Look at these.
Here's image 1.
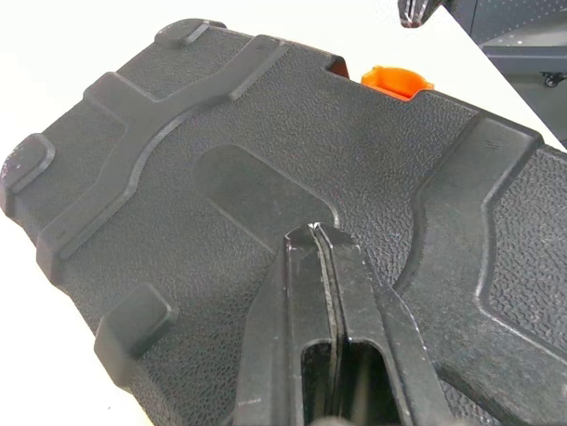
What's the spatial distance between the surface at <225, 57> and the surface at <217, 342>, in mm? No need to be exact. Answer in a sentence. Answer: It's about 127 millimetres.
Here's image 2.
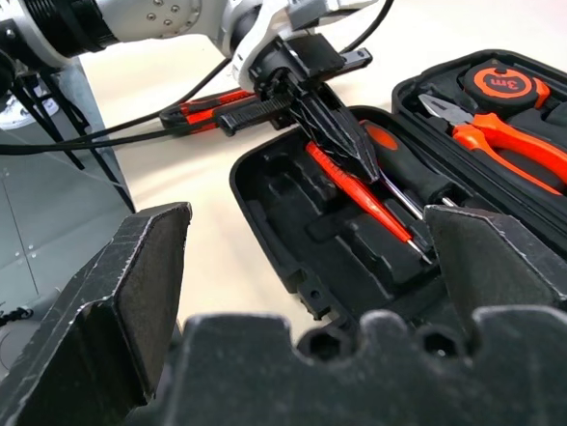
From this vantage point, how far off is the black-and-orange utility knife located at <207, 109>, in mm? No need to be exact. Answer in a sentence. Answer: The camera is 333 millimetres from the black-and-orange utility knife located at <207, 109>.
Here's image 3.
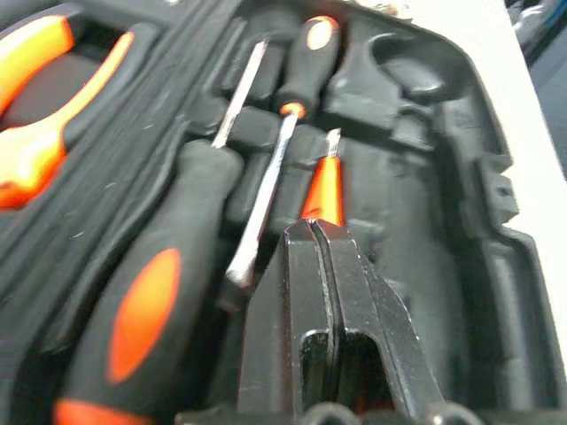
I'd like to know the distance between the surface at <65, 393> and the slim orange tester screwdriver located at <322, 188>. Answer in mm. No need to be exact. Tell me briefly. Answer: Close to 91 millimetres.
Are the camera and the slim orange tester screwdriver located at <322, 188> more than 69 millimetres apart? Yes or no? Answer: yes
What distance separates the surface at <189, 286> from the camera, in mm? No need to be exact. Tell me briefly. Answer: Looks like 88 millimetres.
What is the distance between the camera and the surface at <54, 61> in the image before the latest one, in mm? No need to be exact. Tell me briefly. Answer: 248 millimetres.
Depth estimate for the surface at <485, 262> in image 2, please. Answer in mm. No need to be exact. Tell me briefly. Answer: 75 millimetres.
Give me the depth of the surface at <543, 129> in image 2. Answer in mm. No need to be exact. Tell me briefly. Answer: 271 millimetres.
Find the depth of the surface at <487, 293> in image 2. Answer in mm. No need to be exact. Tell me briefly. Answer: Roughly 75 millimetres from the viewpoint.
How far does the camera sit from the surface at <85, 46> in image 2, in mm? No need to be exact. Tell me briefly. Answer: Somewhere near 247 millimetres.
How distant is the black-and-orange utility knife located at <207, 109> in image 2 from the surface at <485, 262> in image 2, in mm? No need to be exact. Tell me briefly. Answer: 297 millimetres or so.
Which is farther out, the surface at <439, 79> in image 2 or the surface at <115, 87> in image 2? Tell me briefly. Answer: Probably the surface at <115, 87> in image 2.
